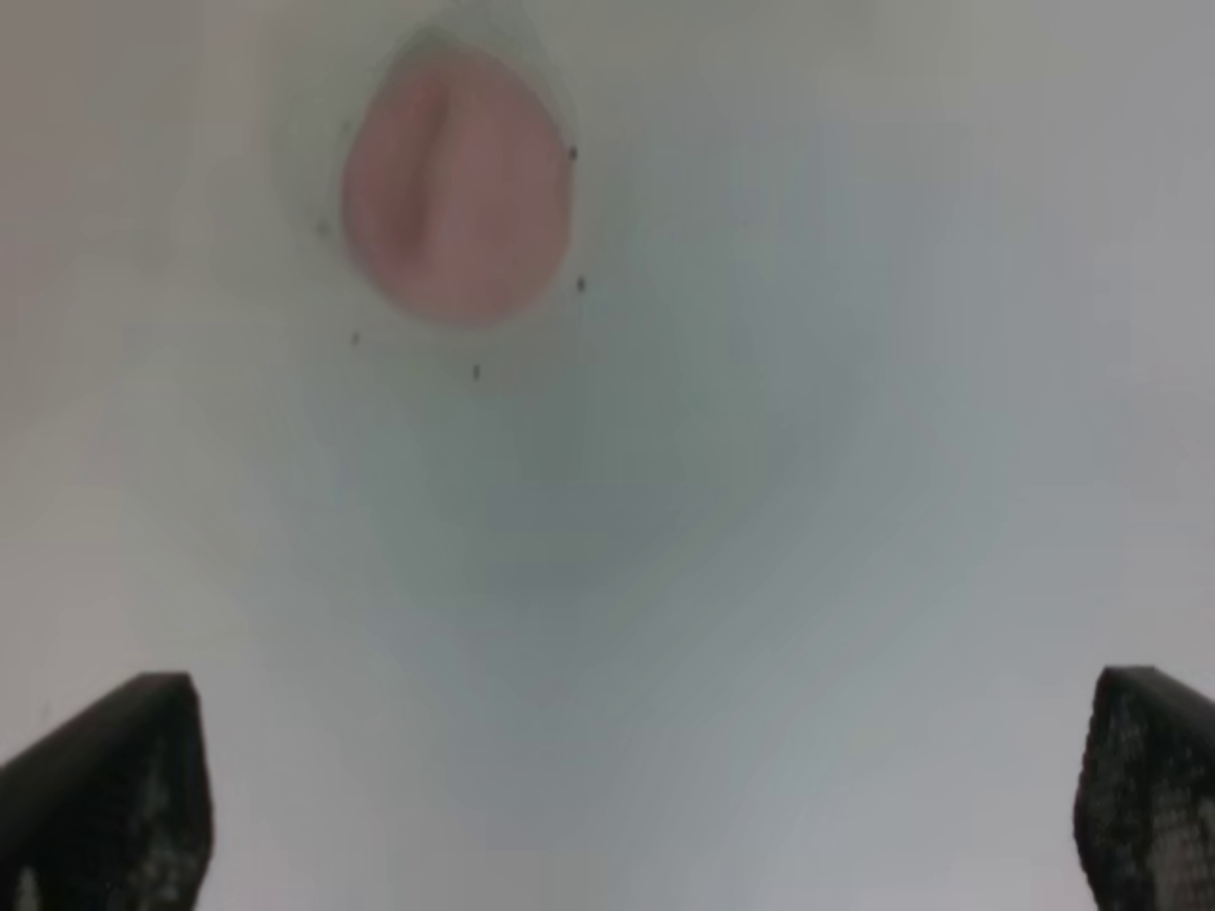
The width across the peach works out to 2.6 inches.
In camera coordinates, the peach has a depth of 12.6 inches.
